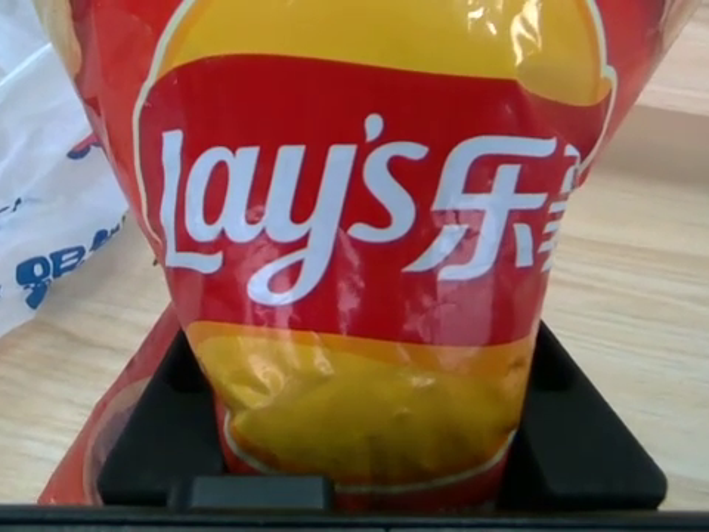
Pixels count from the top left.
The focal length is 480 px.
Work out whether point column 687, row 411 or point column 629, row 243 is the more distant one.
point column 629, row 243

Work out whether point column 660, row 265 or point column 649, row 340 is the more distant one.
point column 660, row 265

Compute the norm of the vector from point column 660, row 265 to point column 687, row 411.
113 mm

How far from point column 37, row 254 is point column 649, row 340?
323 mm

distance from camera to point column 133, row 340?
240 mm

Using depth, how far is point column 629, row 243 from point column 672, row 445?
152 mm

